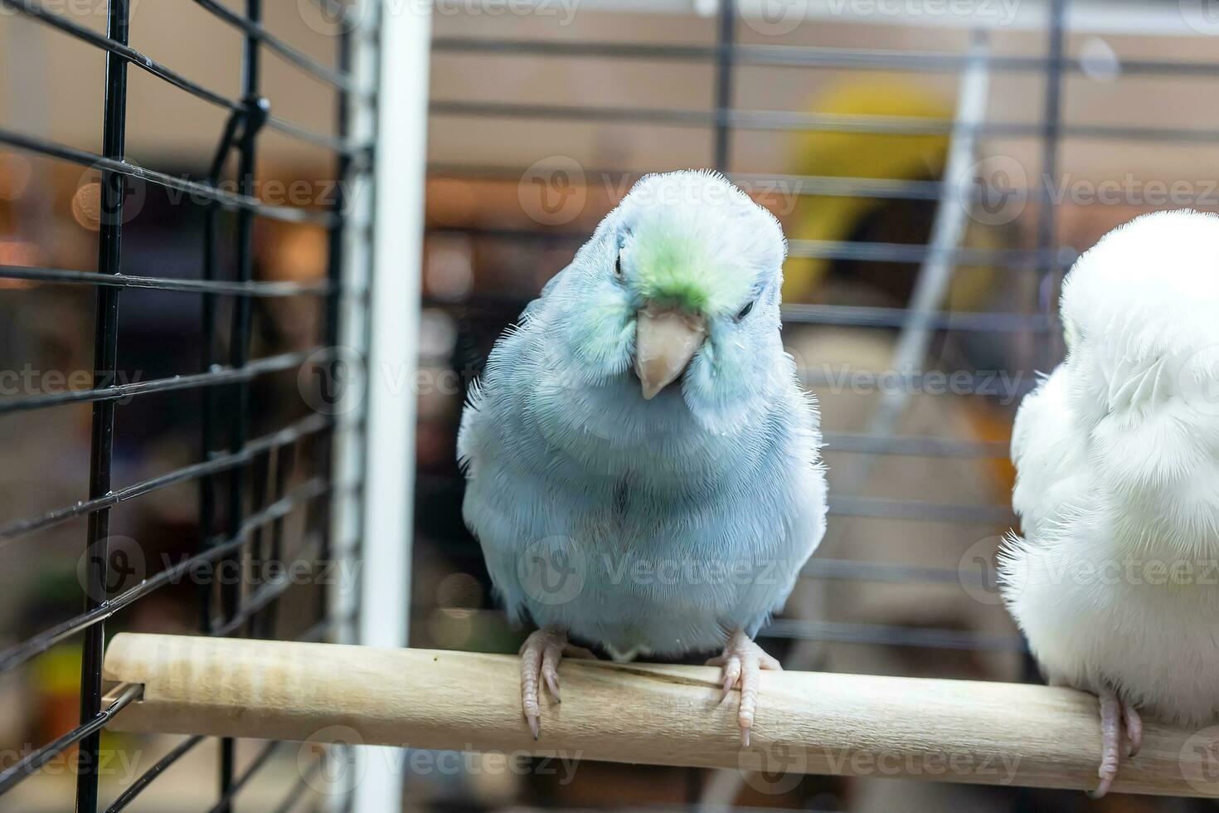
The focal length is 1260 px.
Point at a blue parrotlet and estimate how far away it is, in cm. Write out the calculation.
Pixel: (648, 444)
Opposite edges: (536, 737), (687, 171)
Apparent size = sqrt((687 - 536)^2 + (737 - 171)^2) = 586 px
Actual size: about 8.8 cm
Depth = focal length * actual size / apparent size = 1260 * 8.8 / 586 = 18.9 cm
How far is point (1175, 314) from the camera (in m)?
0.178
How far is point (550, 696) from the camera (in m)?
0.190
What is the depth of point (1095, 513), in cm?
18.3
